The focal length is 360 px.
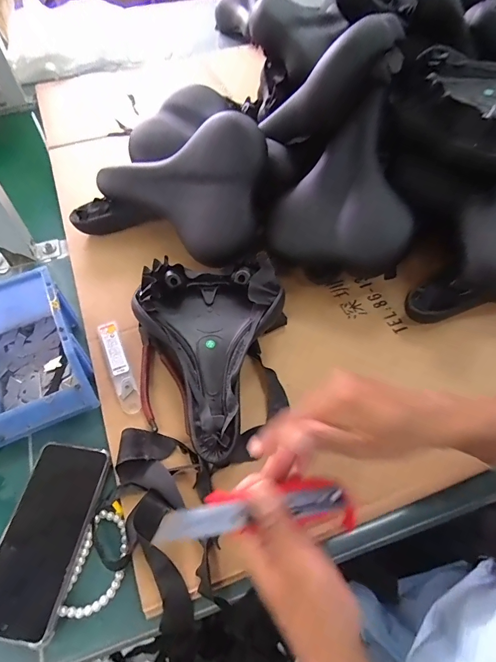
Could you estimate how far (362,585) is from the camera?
436 millimetres

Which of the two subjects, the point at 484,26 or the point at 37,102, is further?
the point at 37,102

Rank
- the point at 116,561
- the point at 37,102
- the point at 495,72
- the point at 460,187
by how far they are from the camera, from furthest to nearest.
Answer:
1. the point at 37,102
2. the point at 495,72
3. the point at 460,187
4. the point at 116,561

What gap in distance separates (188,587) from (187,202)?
42.0 centimetres

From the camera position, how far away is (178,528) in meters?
0.224

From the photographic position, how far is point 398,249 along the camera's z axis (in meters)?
0.431

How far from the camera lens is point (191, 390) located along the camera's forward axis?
0.362 metres

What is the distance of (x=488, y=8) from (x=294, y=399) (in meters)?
0.593

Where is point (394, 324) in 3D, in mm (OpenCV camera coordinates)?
(182, -4, 471)

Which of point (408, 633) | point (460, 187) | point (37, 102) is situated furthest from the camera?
point (37, 102)

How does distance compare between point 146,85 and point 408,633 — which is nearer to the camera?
point 408,633

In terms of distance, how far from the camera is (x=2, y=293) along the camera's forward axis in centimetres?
42.1

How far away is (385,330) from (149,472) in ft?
1.078

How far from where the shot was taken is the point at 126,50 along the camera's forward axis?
3.235 ft

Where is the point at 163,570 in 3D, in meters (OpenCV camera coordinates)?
(-0.073, 0.207, 0.287)

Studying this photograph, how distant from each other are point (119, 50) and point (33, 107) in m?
0.300

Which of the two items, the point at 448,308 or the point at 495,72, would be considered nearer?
the point at 448,308

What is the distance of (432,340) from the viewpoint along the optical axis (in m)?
0.457

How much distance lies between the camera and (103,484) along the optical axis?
34.0cm

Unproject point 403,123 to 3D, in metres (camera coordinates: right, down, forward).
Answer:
(0.178, -0.237, 0.454)

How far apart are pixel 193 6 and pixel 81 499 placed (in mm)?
1322

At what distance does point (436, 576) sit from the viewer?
1.442 feet

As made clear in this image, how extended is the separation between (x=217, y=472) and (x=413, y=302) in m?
0.298
